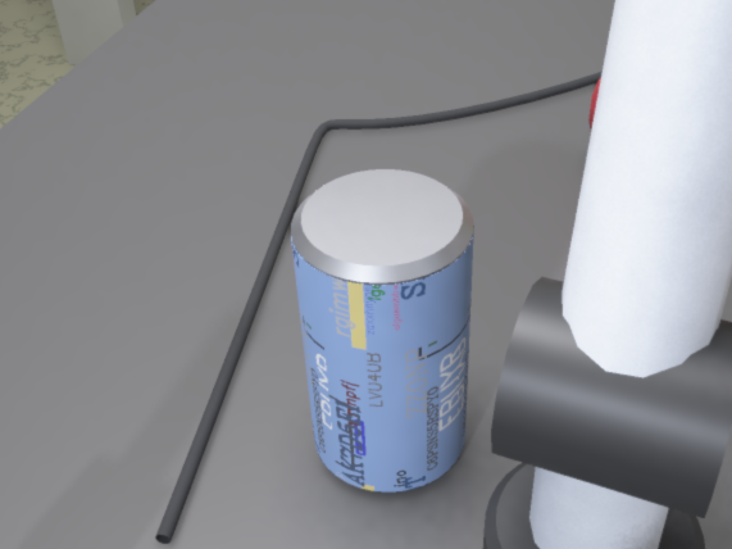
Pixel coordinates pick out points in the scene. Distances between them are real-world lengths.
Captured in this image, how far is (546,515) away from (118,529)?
177mm

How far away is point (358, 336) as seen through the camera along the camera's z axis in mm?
337

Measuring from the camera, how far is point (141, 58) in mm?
707

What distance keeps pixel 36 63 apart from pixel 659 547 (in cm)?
262.8

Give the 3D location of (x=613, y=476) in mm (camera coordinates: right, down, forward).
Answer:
(72, 59, 277)

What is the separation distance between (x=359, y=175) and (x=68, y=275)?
0.225 metres

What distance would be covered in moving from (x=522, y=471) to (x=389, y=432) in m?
0.052

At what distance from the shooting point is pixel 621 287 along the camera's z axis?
10.21 inches

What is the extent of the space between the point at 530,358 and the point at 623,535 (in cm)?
7.5

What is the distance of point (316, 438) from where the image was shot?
40.3 centimetres

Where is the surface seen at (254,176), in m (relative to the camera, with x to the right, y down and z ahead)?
(-0.068, -0.060, 0.582)

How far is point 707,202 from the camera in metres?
0.246

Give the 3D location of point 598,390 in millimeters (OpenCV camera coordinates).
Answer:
(66, 33, 270)

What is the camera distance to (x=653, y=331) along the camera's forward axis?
0.261m

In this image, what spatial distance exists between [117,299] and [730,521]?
312 millimetres

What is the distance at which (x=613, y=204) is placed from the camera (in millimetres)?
255

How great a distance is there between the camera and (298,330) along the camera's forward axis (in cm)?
47.5

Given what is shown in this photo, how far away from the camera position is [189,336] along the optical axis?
1.557ft
